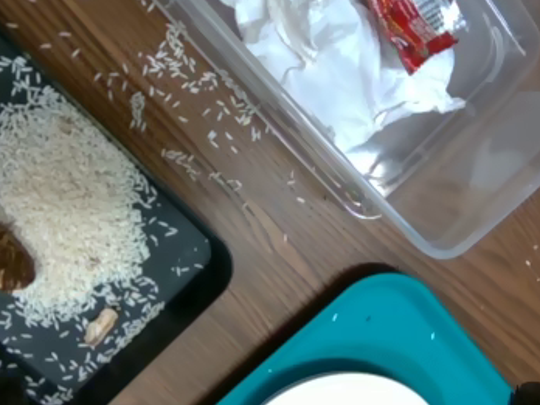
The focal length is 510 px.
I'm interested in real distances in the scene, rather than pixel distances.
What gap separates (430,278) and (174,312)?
0.195m

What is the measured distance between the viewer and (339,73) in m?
0.319

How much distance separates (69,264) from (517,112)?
0.313 m

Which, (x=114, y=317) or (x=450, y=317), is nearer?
(x=114, y=317)

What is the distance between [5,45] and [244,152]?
0.515ft

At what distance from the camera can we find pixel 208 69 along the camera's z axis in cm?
32.9

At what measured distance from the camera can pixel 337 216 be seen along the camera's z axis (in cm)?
36.3

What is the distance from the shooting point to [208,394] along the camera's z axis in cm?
36.4

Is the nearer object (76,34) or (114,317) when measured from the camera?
(76,34)

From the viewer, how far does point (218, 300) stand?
0.354 metres

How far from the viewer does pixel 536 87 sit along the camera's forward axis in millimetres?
348

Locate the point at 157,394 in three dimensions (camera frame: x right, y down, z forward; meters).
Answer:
(-0.081, 0.139, 0.356)

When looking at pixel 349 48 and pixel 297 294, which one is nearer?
pixel 349 48

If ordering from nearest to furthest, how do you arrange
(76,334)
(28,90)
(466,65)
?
(28,90) → (76,334) → (466,65)

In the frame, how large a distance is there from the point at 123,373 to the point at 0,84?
0.201 m

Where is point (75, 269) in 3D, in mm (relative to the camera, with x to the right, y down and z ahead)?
(-127, 44, 326)

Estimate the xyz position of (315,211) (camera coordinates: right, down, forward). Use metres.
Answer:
(0.033, 0.007, 0.359)

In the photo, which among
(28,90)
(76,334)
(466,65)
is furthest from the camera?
(466,65)

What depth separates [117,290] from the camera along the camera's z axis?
0.335 m

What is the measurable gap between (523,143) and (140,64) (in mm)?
238

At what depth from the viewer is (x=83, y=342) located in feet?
1.104

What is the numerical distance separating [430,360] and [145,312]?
0.224 meters

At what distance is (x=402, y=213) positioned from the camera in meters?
0.371
